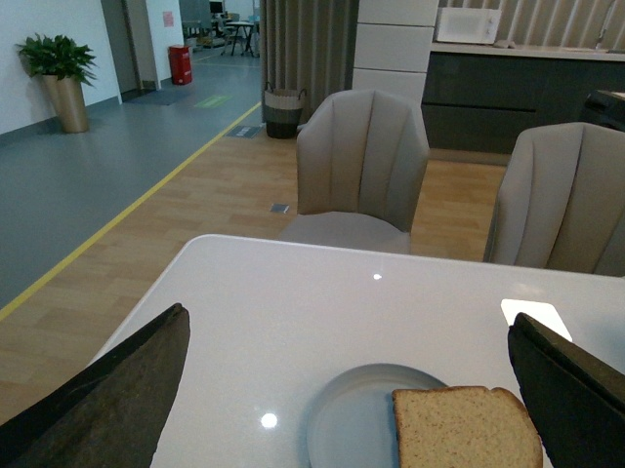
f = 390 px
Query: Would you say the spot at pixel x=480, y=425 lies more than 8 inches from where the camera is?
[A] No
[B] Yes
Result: B
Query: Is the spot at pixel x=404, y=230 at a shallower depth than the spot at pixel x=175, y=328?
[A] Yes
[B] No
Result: B
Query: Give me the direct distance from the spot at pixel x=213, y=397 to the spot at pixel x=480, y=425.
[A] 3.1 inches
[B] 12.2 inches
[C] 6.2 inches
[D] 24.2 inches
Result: B
